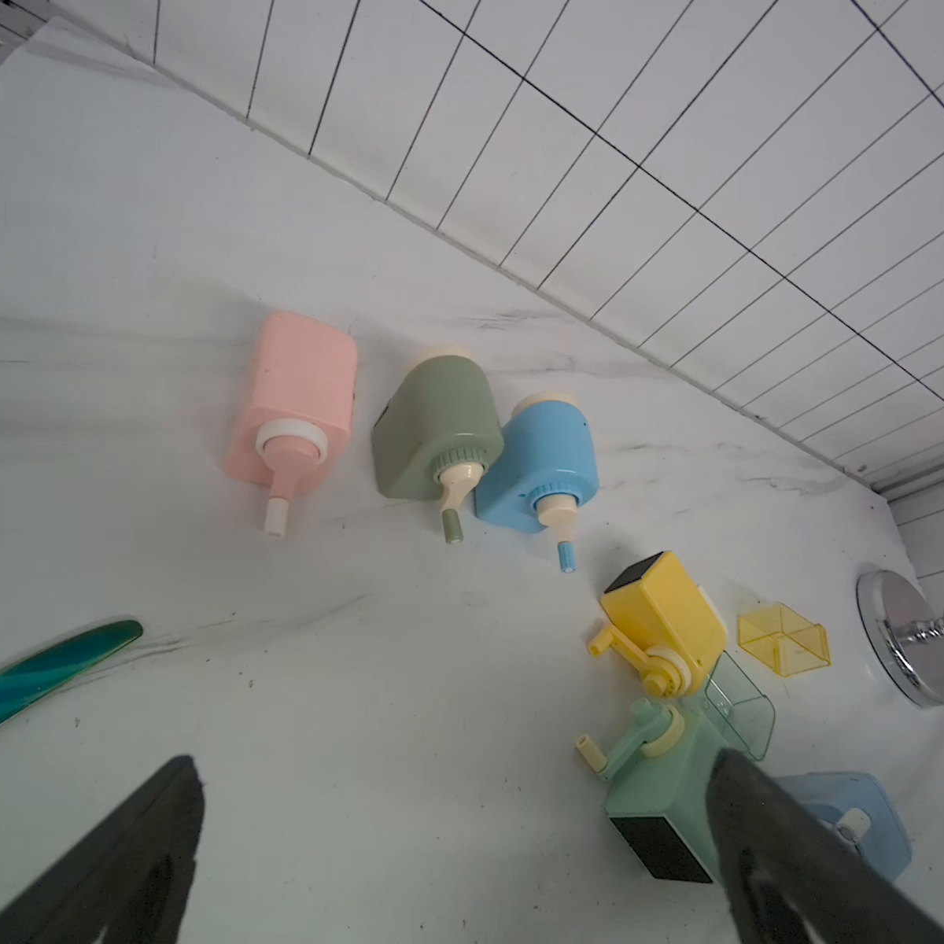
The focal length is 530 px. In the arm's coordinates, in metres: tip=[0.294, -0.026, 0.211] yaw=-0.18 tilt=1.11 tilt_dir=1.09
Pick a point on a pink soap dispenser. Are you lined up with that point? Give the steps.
Pink soap dispenser: at (289, 440)
Where the gripper would land if lowered vertically: (215, 805)
Offset right in the picture ~ -0.008 m, after correcting for the viewing angle (in raw pixels, the point is right of the landing spot)
Offset up in the picture ~ 0.142 m
Picture right, in the arm's axes = (cos(yaw), sin(yaw)) = (cos(-0.18), sin(-0.18)) = (0.984, -0.179)
Picture up, in the arm's axes = (-sin(yaw), cos(yaw)) = (0.179, 0.984)
Move = offset right * picture right + offset up * picture up = -0.008 * (0.984, -0.179) + 0.142 * (0.179, 0.984) = (0.018, 0.141) m
New position = tip + move = (0.294, -0.026) + (0.018, 0.141) = (0.312, 0.115) m
Length of the move = sqrt(0.018**2 + 0.141**2) = 0.142 m
Lined up (within 0.02 m)? 0.142 >= 0.02, so no
